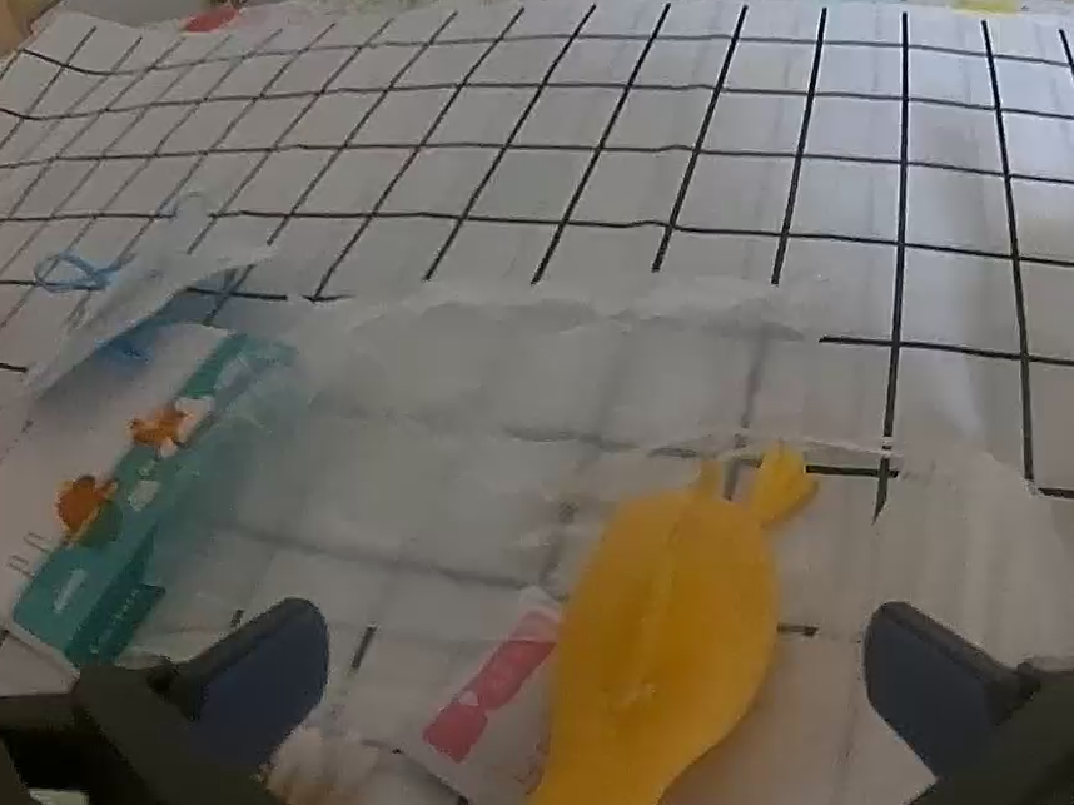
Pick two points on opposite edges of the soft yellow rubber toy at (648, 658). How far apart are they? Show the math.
Real size ~ 4.1 cm
Endpoints: (559, 633), (758, 690)
Apparent size = sqrt((758 - 559)**2 + (690 - 633)**2) = 207 px
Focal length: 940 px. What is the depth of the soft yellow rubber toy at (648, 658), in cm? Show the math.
Distance from the camera = focal length * real size / apparent size = 940 * 4.1 / 207 = 18.6 cm
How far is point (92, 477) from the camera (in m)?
0.231
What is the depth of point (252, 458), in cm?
24.6
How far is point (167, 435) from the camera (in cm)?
24.0
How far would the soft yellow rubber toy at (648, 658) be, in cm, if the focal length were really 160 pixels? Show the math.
Distance from the camera = focal length * real size / apparent size = 160 * 4.1 / 207 = 3.2 cm
